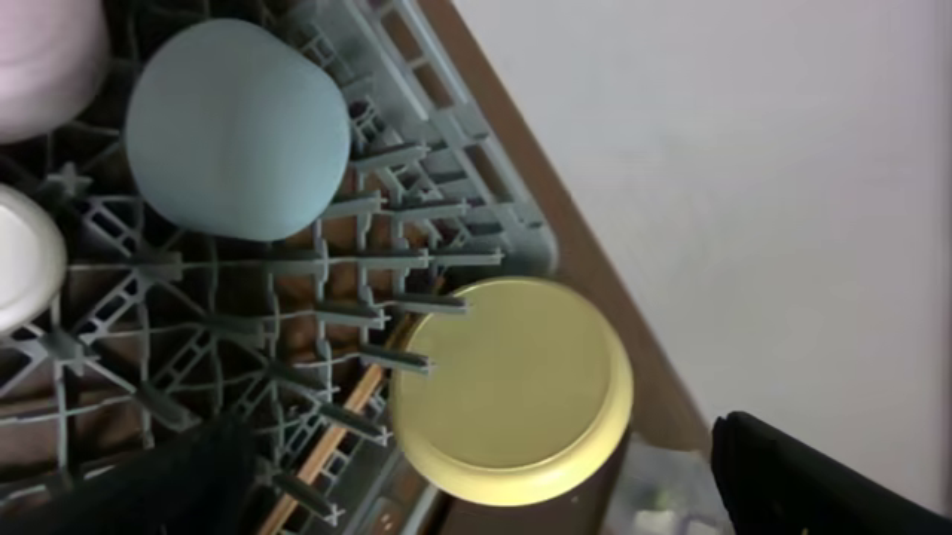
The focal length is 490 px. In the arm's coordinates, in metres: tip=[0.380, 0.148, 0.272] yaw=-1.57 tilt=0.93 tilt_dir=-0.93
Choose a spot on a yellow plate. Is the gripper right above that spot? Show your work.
Yellow plate: at (510, 424)
Where the gripper would land: (136, 337)
Offset right in the image ≈ 0.187 m
Offset up in the image ≈ -0.061 m
Image right, in the arm's axes = (cos(yaw), sin(yaw)) = (cos(-1.57), sin(-1.57)) = (0.001, -1.000)
Image up, in the arm's axes = (-sin(yaw), cos(yaw)) = (1.000, 0.001)
Move = offset right × image right + offset up × image up = 0.187 × (0.001, -1.000) + (-0.061) × (1.000, 0.001) = (-0.061, -0.187) m
Target = tip + move = (0.380, 0.148) + (-0.061, -0.187) = (0.319, -0.039) m
Length of the move = √((-0.061)² + (-0.187)²) = 0.197 m
Lined up (within 0.02 m)? 0.197 ≥ 0.02, so no
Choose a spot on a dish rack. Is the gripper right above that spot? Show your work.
Dish rack: at (200, 326)
Where the gripper would land: (136, 337)
Offset right in the image ≈ 0.033 m
Offset up in the image ≈ 0.005 m
Image right, in the arm's axes = (cos(yaw), sin(yaw)) = (cos(-1.57), sin(-1.57)) = (0.001, -1.000)
Image up, in the arm's axes = (-sin(yaw), cos(yaw)) = (1.000, 0.001)
Move = offset right × image right + offset up × image up = 0.033 × (0.001, -1.000) + 0.005 × (1.000, 0.001) = (0.005, -0.033) m
Target = tip + move = (0.380, 0.148) + (0.005, -0.033) = (0.385, 0.115) m
Length of the move = √(0.005² + (-0.033)²) = 0.033 m
Lined up (within 0.02 m)? 0.033 ≥ 0.02, so no
